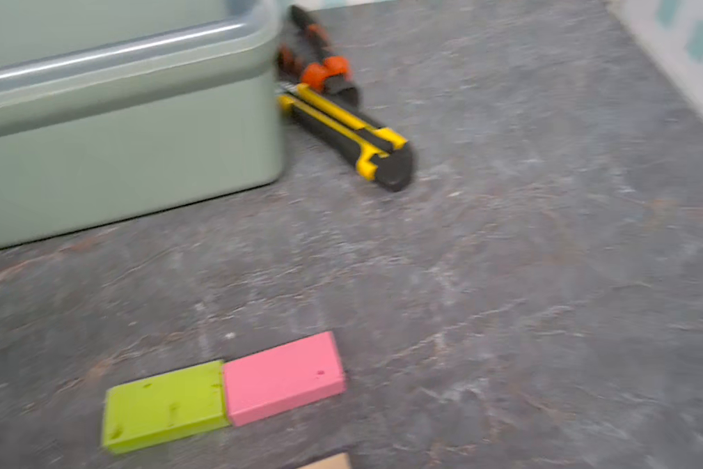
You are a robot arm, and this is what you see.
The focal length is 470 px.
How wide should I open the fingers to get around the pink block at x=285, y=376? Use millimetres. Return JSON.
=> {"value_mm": 31}
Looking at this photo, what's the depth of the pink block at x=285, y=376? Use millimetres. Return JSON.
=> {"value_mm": 241}
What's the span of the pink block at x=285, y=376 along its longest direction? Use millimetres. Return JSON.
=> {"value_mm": 60}
